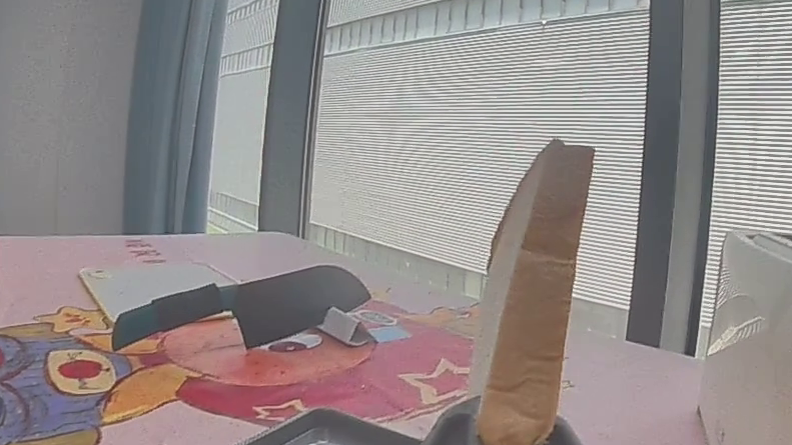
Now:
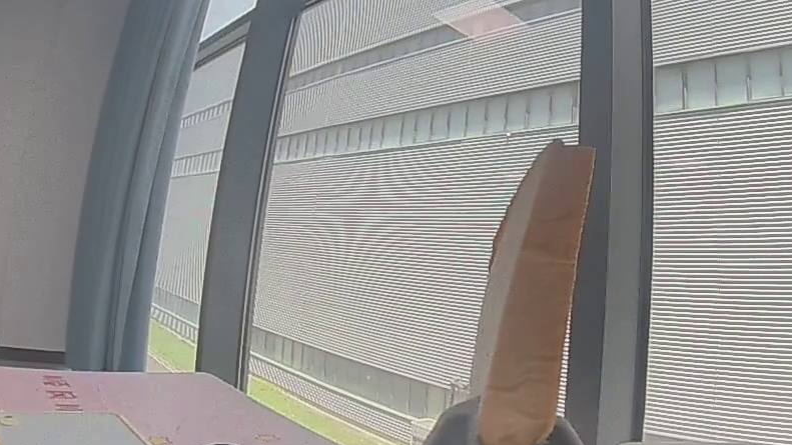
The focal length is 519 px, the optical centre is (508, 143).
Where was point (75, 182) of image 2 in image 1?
[121, 80]
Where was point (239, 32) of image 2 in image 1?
out of view
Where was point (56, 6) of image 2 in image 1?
out of view
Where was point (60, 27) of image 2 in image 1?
out of view
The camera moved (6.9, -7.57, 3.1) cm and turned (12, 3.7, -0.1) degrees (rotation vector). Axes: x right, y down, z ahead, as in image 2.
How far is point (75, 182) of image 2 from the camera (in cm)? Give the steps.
Same point in image 1: (121, 80)
Lens distortion: too large to triangulate
Depth by eye ≈ 294.5 cm
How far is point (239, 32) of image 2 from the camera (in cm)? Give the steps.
Same point in image 1: out of view, so can't triangulate
Depth by eye ≈ 214.2 cm
